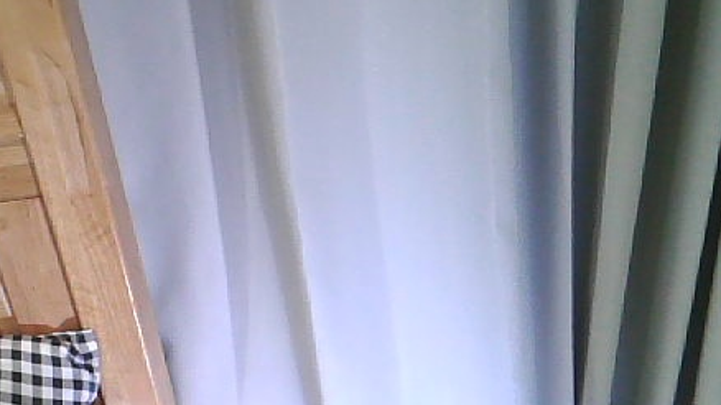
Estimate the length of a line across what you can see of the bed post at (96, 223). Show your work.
True size ≈ 7.3 cm
Edges: (55, 234), (129, 216)
Size in pixels = √((129 - 55)² + (234 - 216)²) = 76 px
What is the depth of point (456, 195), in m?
0.857
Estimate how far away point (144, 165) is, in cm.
88.2
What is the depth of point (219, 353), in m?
0.951
